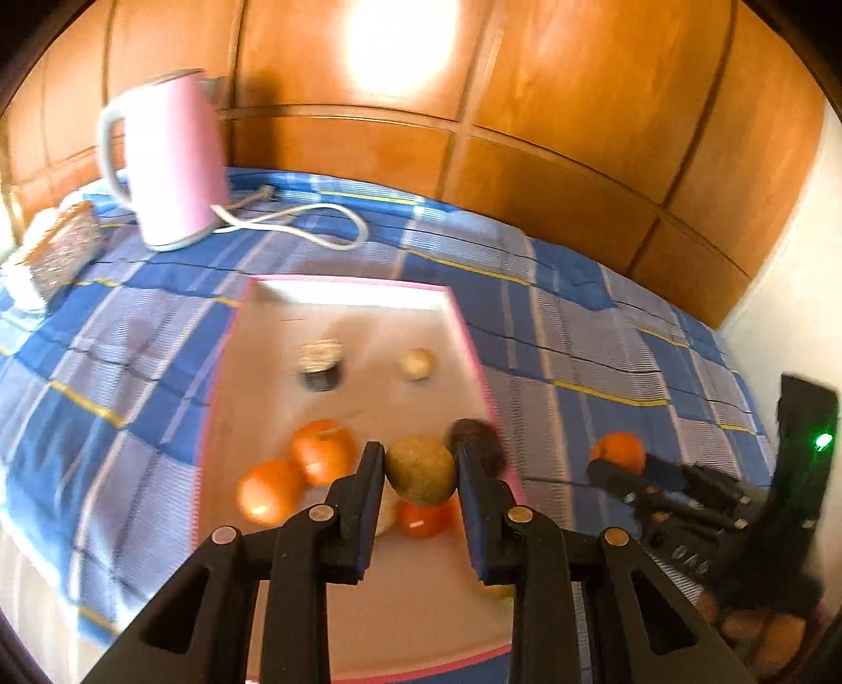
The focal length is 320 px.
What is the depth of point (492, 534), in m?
0.069
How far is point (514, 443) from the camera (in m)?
0.242
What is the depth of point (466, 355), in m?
0.258
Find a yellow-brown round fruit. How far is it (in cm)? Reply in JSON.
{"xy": [421, 470], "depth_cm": 10.9}
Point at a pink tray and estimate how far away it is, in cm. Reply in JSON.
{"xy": [253, 337], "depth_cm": 24.5}
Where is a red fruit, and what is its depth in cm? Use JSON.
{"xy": [424, 519], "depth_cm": 16.4}
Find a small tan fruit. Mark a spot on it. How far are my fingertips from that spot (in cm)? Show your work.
Where the fingertips would meet: at (417, 450), depth ≈ 13.1 cm
Small tan fruit: at (417, 363), depth ≈ 24.8 cm
Ahead = object depth − fingertip depth = 24.8 − 13.1 = 11.7 cm
Right of the fingertips ≈ 0.0 cm
Down from the fingertips ≈ -3.7 cm
Straight-line distance = √(ahead² + right² + down²) = √(11.7² + 0.0² + (-3.7)²) = 12.3 cm
